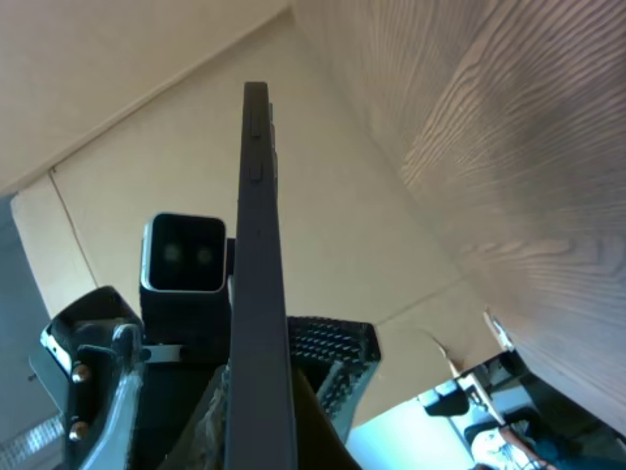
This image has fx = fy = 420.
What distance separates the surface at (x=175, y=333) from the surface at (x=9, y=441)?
about 2119 millimeters
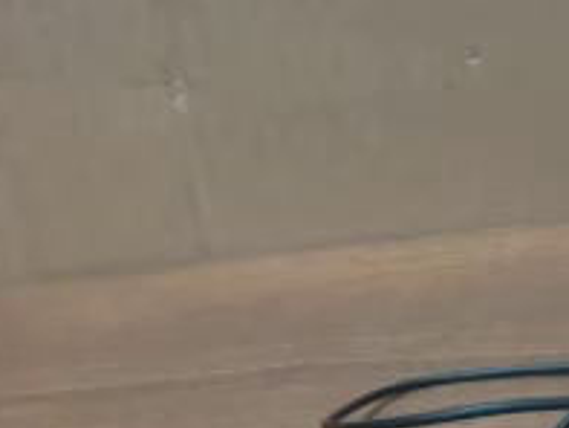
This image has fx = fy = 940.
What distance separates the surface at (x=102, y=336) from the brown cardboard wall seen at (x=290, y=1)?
about 235 millimeters
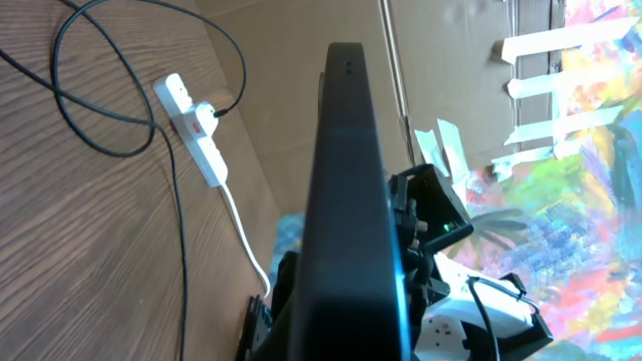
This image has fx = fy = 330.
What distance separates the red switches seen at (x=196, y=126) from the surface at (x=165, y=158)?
about 75 millimeters
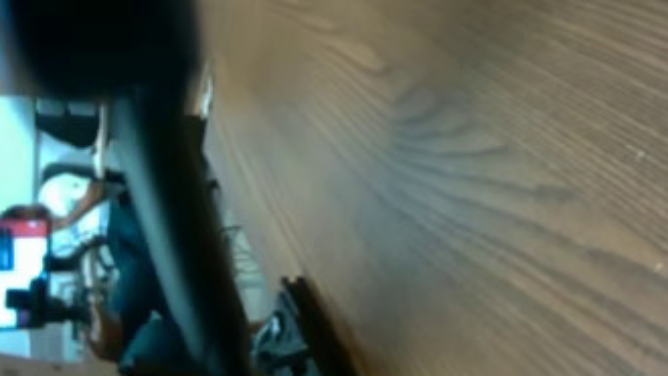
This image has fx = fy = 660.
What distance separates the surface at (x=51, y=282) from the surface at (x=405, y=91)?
about 2407 millimeters
